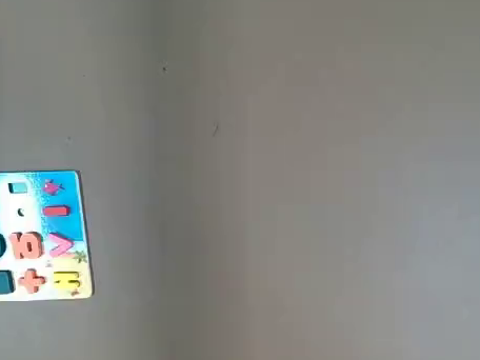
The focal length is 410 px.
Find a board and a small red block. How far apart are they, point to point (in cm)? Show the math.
Board: at (14, 235), depth ≈ 55.4 cm
Small red block: at (62, 211), depth ≈ 54.9 cm
Offset in the image plane ≈ 7.7 cm
Depth offset = 55.4 − 54.9 = 0.5 cm
Distance = √(offset in the image plane² + depth offset²) = √(7.7² + 0.5²) = 7.7 cm
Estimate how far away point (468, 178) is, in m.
0.550
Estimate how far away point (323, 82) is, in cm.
52.5
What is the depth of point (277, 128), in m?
0.536
